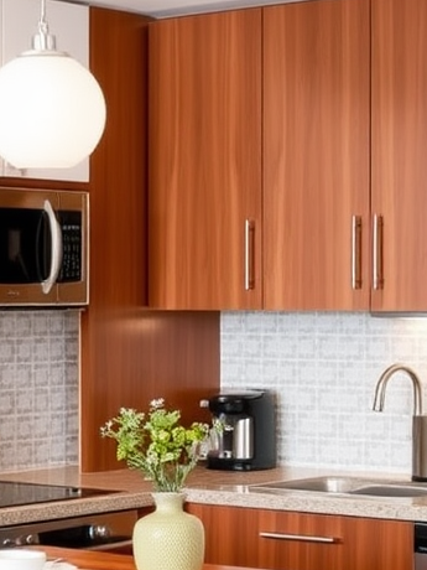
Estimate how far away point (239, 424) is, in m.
5.71
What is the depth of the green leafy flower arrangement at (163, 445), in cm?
329.3
